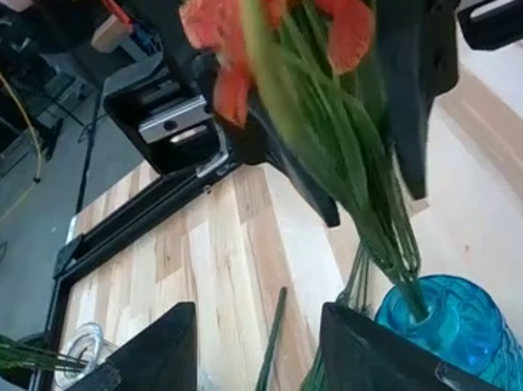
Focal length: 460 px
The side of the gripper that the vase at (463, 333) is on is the right.
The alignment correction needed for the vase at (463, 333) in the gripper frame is 10.0 cm right and 5.1 cm down.
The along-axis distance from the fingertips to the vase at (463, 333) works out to 8.3 cm.
